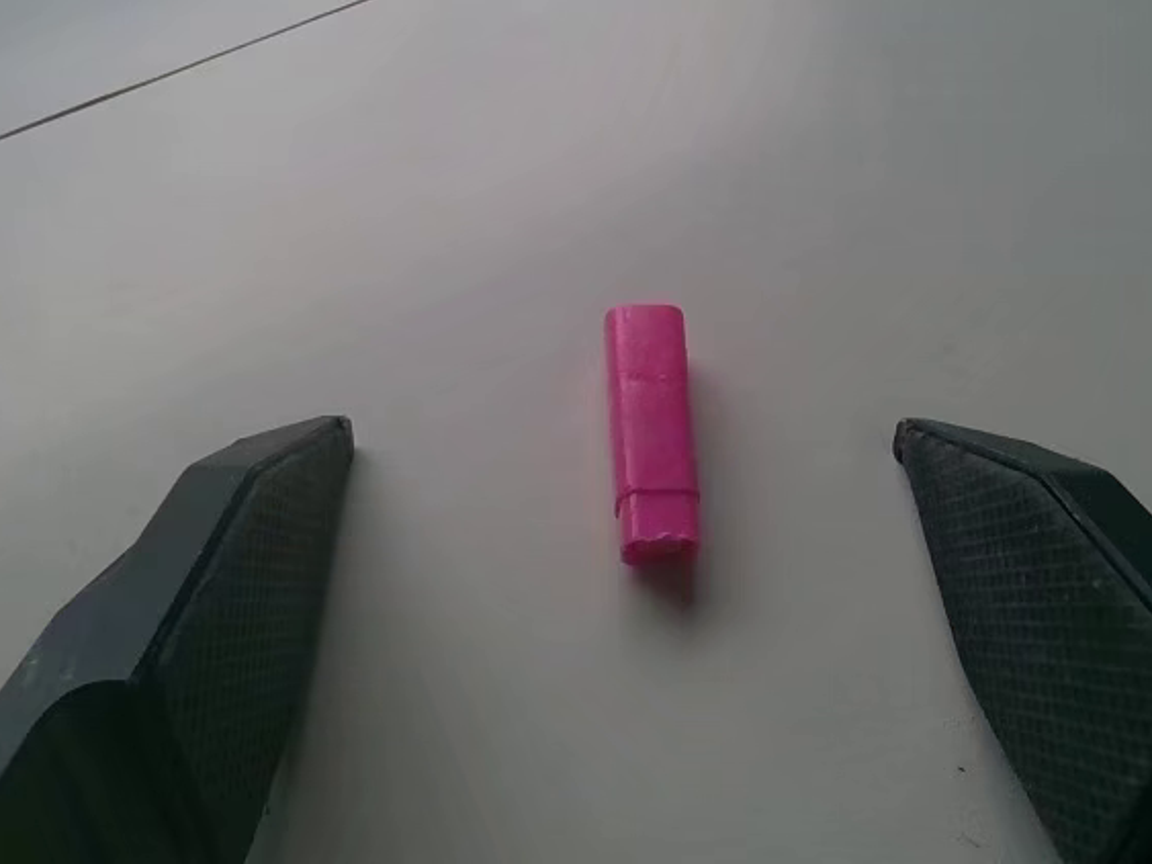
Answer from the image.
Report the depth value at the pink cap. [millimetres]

90mm

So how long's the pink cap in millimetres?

31mm

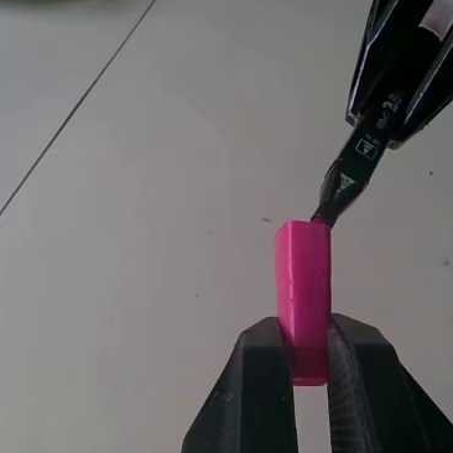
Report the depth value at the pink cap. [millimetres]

102mm

